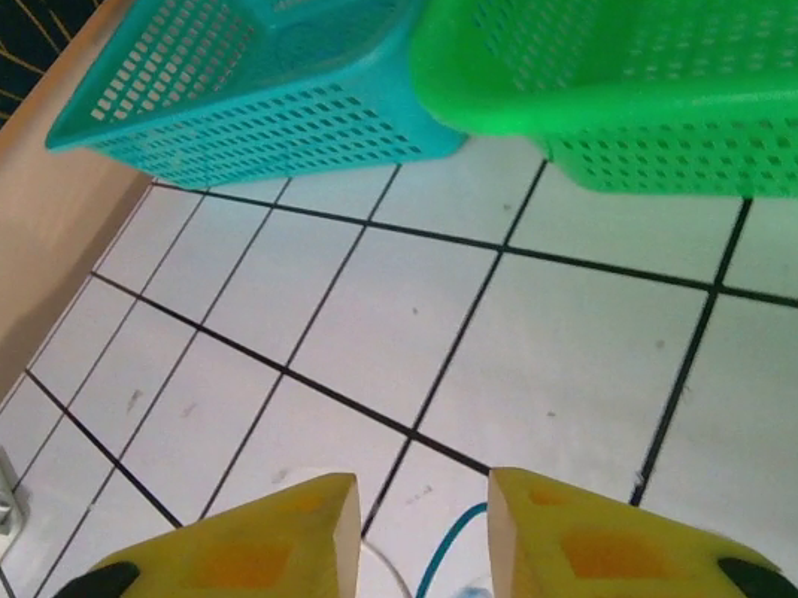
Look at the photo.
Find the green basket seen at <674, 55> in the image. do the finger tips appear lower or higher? lower
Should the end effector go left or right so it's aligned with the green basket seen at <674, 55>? right
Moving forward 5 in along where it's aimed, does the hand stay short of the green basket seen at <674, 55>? yes
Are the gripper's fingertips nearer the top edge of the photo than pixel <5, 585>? yes
